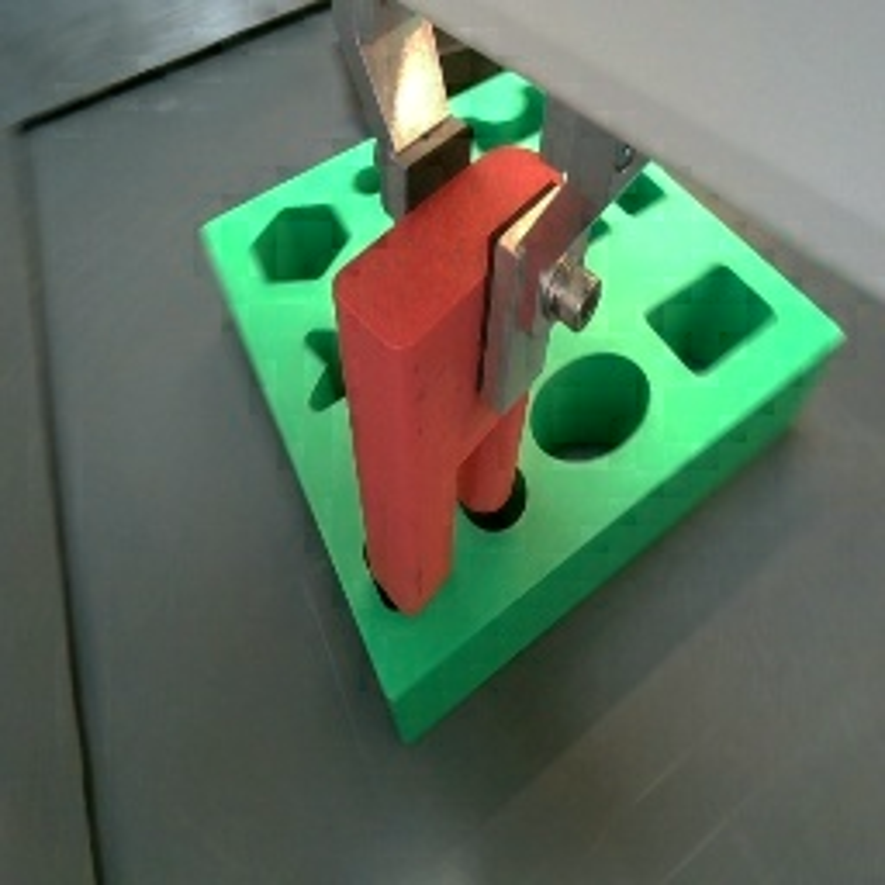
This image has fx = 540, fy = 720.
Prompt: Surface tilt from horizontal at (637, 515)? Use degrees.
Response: approximately 89°

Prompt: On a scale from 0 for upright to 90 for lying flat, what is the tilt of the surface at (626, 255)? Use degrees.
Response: approximately 90°

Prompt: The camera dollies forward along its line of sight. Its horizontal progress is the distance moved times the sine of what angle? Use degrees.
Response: approximately 36°

